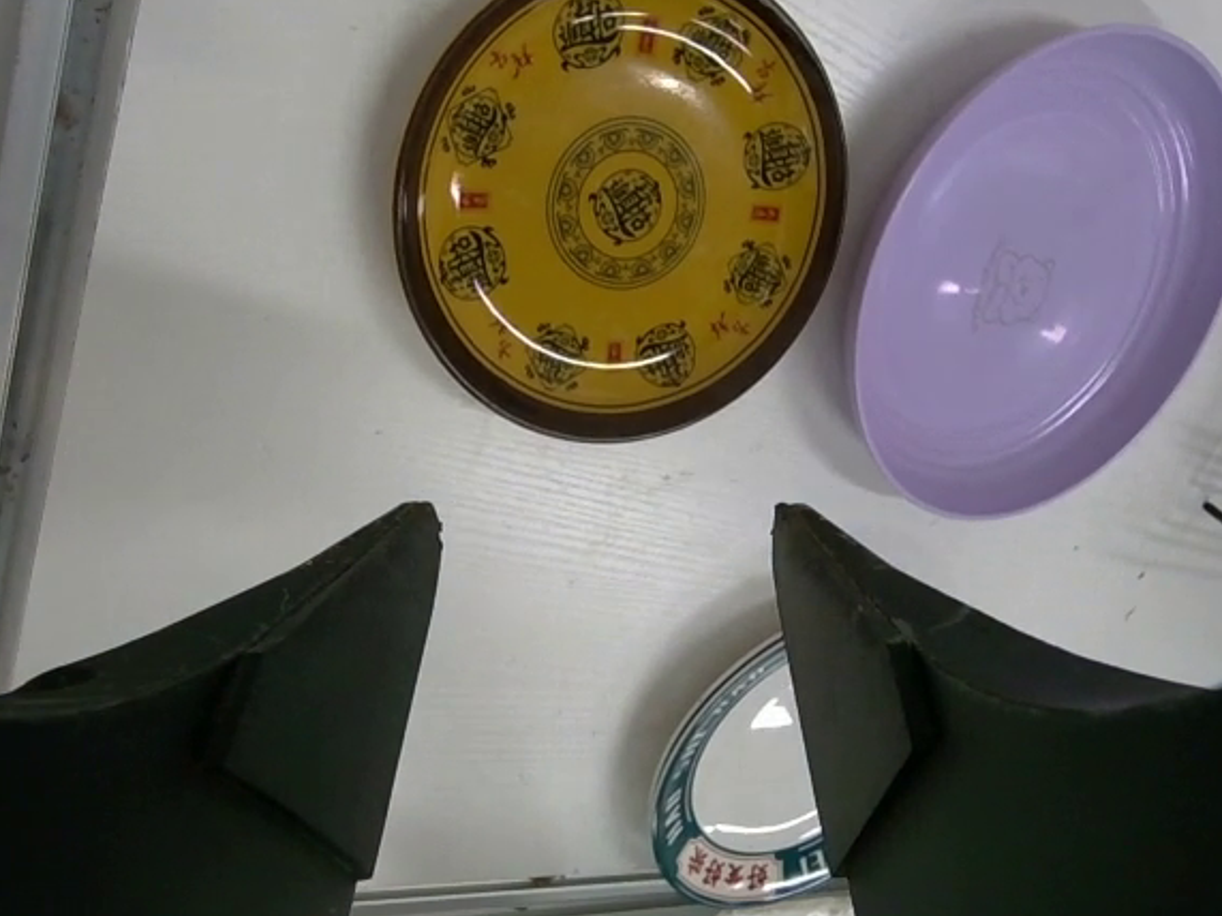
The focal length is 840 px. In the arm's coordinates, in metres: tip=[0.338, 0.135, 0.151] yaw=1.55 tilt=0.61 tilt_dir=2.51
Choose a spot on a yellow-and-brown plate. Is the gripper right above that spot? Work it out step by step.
Yellow-and-brown plate: at (619, 187)
Spot straight below the gripper: (462, 334)
Gap right in the image ≈ 0.055 m
Gap up in the image ≈ 0.040 m
Image right, in the arm's axes = (cos(yaw), sin(yaw)) = (cos(1.55), sin(1.55)) = (0.021, 1.000)
Image up, in the arm's axes = (-sin(yaw), cos(yaw)) = (-1.000, 0.021)
Move = gap right × image right + gap up × image up = 0.055 × (0.021, 1.000) + 0.040 × (-1.000, 0.021) = (-0.039, 0.056) m
New position = tip + move = (0.338, 0.135) + (-0.039, 0.056) = (0.299, 0.191) m
Length of the move = √((-0.039)² + 0.056²) = 0.068 m
Lined up (within 0.02 m)? 0.068 ≥ 0.02, so no
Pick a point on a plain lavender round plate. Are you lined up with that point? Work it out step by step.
Plain lavender round plate: at (1058, 236)
Spot straight below the gripper: (462, 334)
Gap right in the image ≈ 0.250 m
Gap up in the image ≈ 0.010 m
Image right, in the arm's axes = (cos(yaw), sin(yaw)) = (cos(1.55), sin(1.55)) = (0.021, 1.000)
Image up, in the arm's axes = (-sin(yaw), cos(yaw)) = (-1.000, 0.021)
Move = gap right × image right + gap up × image up = 0.250 × (0.021, 1.000) + 0.010 × (-1.000, 0.021) = (-0.005, 0.250) m
New position = tip + move = (0.338, 0.135) + (-0.005, 0.250) = (0.333, 0.385) m
Length of the move = √((-0.005)² + 0.250²) = 0.250 m
Lined up (within 0.02 m)? 0.250 ≥ 0.02, so no
